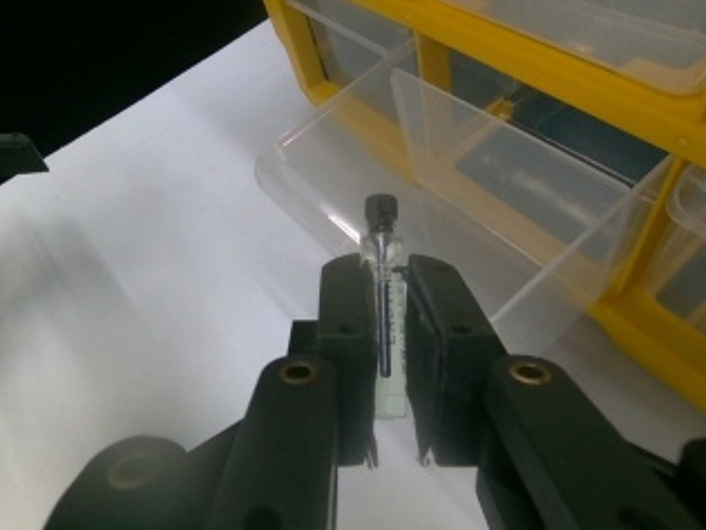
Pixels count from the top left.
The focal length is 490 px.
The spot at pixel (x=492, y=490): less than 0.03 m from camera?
nope
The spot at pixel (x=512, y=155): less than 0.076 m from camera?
nope
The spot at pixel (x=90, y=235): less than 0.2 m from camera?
nope
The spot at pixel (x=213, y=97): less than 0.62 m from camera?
yep
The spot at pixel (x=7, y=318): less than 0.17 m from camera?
nope
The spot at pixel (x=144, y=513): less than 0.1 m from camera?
yep
